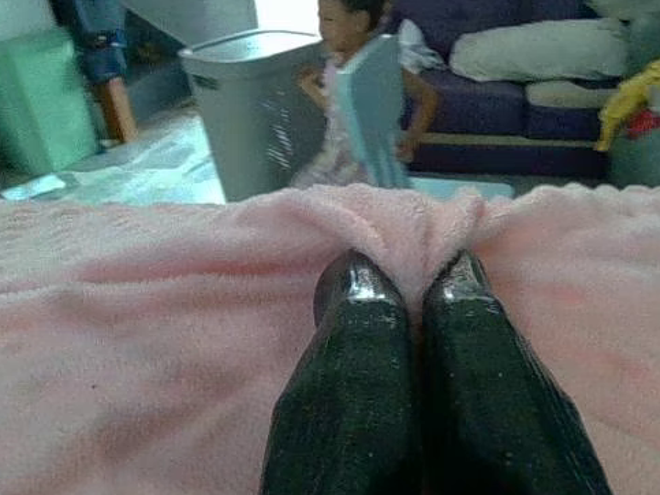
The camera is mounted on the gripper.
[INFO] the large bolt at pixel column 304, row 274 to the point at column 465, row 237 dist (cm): can't see any large bolt
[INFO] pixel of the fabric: column 123, row 360
